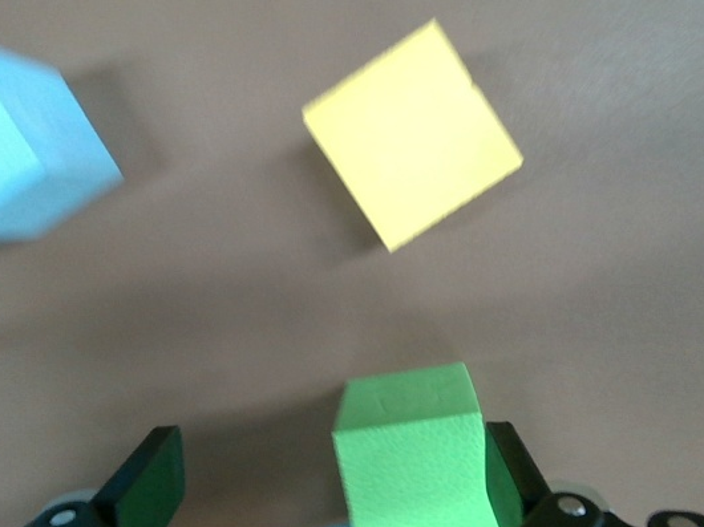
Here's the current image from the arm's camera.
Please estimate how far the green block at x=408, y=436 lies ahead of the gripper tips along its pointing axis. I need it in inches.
Roughly 1.4 in ahead of the tips.
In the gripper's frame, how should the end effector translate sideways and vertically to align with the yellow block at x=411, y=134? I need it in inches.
Shift 1.1 in right and 3.8 in up.
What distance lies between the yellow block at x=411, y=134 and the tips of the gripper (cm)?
Looks like 11.0 cm.
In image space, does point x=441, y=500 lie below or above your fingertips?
Point x=441, y=500 appears below the fingertips in the shot.
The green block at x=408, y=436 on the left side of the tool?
no
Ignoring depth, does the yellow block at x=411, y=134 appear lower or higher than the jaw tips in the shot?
In the shot, the yellow block at x=411, y=134 appears higher than the jaw tips.
